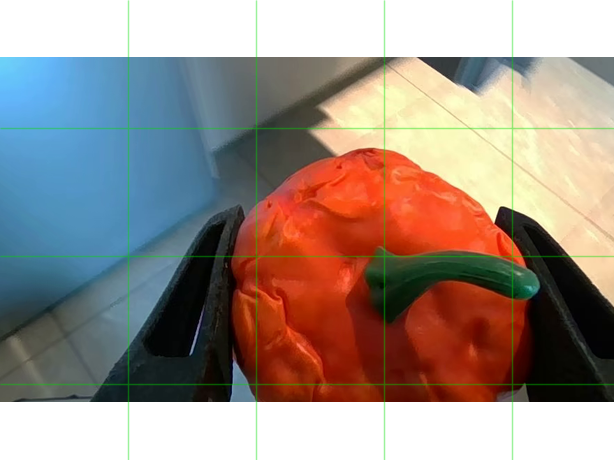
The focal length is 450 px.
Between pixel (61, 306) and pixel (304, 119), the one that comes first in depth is pixel (61, 306).
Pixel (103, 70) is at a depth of 28.9 in.
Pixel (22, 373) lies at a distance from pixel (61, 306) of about 6.1 in.
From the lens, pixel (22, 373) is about 39.0 in away.
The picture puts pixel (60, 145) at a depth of 30.4 in.
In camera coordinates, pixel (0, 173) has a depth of 29.1 in.
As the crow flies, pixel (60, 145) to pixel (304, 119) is 28.8 in.
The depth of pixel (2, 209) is 30.9 in.
